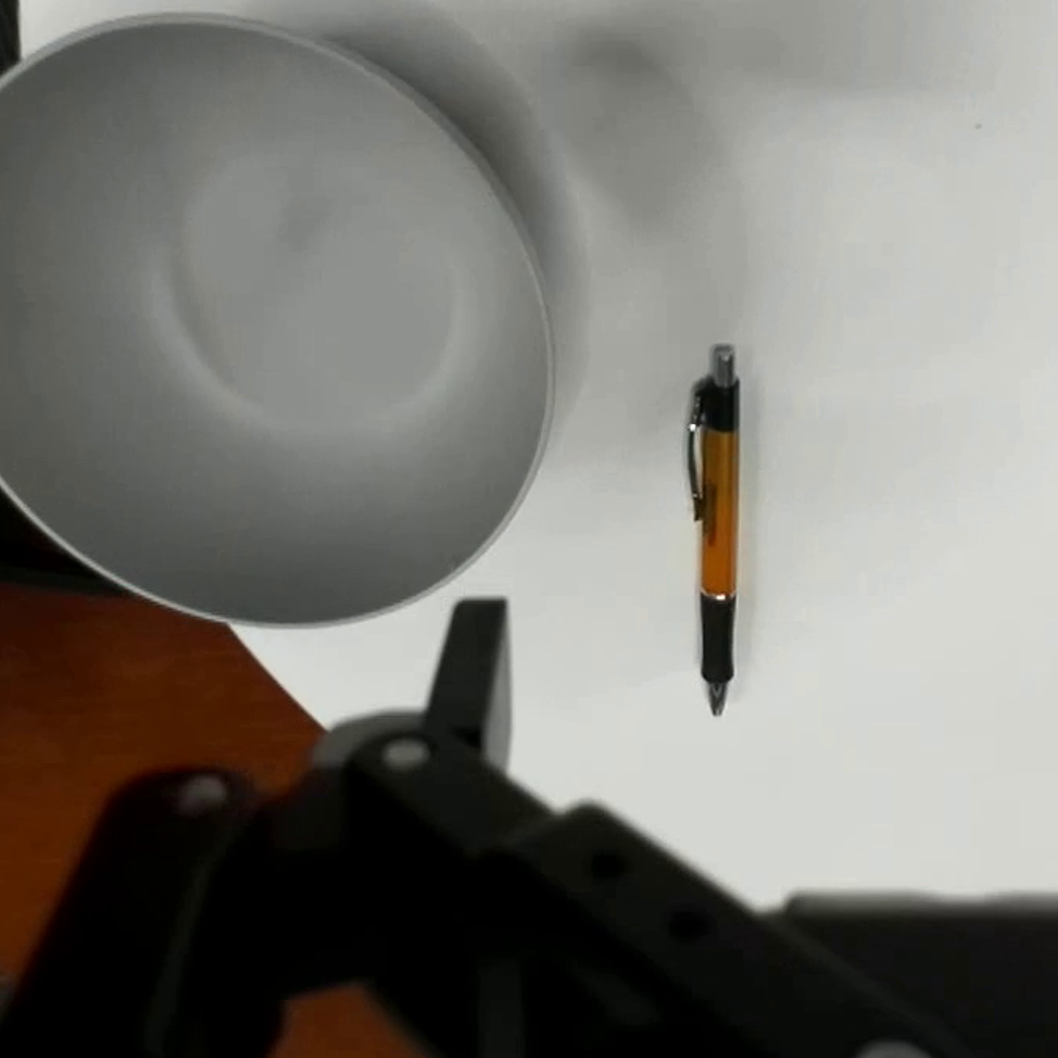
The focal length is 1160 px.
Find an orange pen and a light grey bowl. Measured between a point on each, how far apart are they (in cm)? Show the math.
Orange pen: pixel (718, 517), depth ≈ 38.4 cm
Light grey bowl: pixel (259, 320), depth ≈ 36.4 cm
Difference across the image ≈ 15.9 cm
Depth difference = 38.4 - 36.4 = 2.0 cm
Total distance = √(difference across the image² + depth difference²) = √(15.9² + 2.0²) = 16.0 cm
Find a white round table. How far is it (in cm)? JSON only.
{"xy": [1031, 336], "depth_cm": 35.7}
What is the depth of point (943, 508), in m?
0.387
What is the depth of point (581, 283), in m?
0.360
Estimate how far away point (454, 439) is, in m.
0.355
